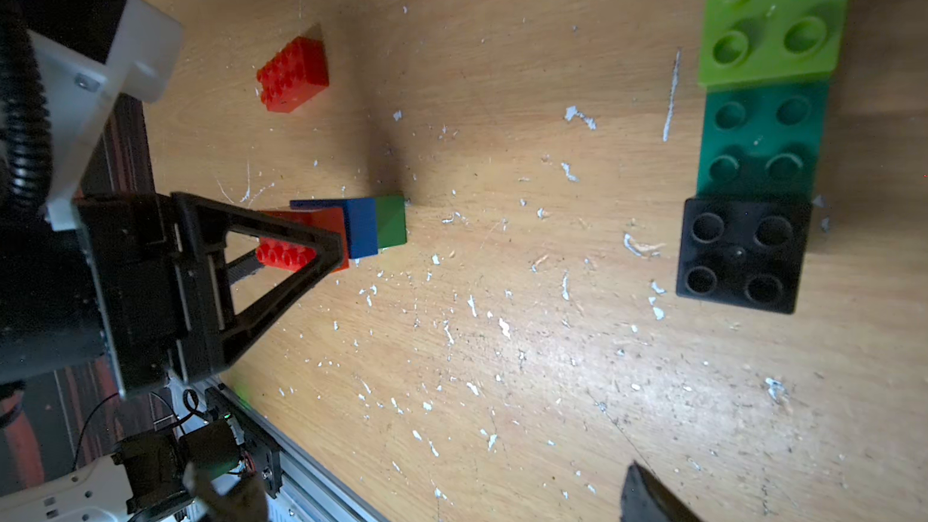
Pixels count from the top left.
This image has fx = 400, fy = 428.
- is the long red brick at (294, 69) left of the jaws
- Yes.
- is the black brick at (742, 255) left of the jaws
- No.
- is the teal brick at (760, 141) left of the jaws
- No.
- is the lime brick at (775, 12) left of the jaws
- No.
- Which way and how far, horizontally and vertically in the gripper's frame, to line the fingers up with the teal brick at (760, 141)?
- Right by 0.104 m and up by 0.063 m.
